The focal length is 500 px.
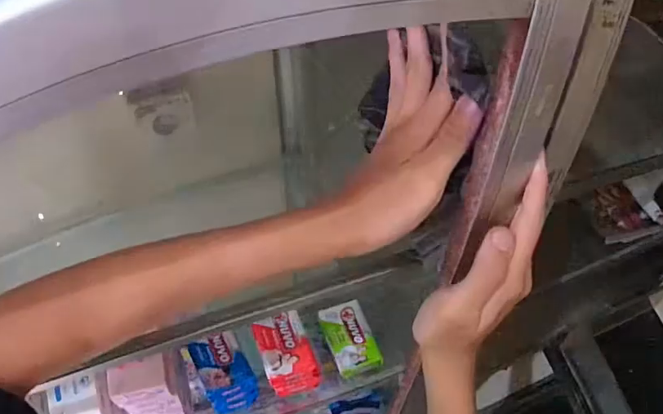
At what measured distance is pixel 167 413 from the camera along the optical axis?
1.448 feet

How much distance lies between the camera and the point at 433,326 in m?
0.31

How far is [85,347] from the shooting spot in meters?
0.25

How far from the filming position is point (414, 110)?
0.32 meters

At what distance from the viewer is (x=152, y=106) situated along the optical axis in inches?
24.72

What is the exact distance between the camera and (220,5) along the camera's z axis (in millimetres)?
146
